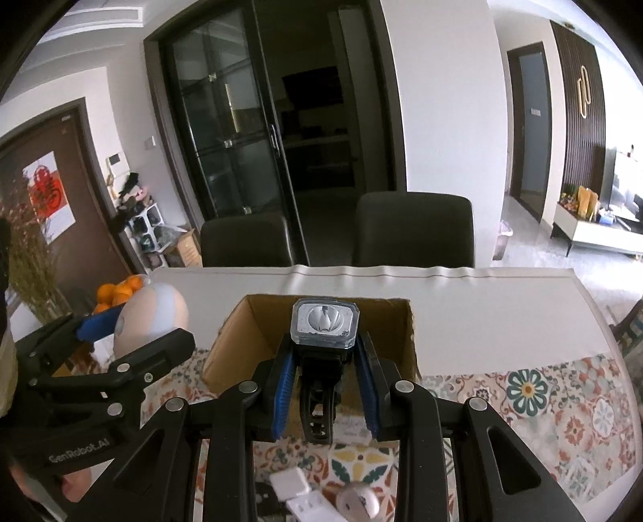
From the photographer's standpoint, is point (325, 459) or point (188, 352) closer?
point (188, 352)

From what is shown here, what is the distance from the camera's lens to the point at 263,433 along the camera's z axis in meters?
0.062

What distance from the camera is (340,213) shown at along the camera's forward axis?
262.0cm

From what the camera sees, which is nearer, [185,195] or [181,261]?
[185,195]

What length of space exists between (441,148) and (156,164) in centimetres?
192.9

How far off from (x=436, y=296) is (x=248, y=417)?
498 mm

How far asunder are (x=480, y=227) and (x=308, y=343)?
153.9 cm

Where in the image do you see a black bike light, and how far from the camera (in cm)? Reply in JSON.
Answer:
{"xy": [324, 325], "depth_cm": 9.7}

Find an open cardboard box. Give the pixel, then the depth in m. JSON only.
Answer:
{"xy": [257, 341], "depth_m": 0.374}

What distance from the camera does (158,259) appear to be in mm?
1741

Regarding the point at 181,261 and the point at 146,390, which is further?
the point at 181,261

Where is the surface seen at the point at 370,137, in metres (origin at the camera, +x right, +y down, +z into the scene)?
(0.273, -0.829, 1.298)

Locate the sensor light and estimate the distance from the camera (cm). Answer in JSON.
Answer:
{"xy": [151, 315], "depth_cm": 11.4}

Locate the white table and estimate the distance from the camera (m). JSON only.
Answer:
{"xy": [482, 305], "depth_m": 0.440}

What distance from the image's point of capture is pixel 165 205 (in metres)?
1.647

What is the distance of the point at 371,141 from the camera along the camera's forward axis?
4.308 ft

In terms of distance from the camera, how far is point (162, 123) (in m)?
1.199

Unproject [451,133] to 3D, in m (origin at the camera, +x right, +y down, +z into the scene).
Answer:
(0.644, -0.732, 0.987)

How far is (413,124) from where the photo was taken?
101.5cm

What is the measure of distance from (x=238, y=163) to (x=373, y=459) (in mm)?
1702

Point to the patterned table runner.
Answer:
(563,406)

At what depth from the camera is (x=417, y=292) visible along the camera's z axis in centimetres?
50.9
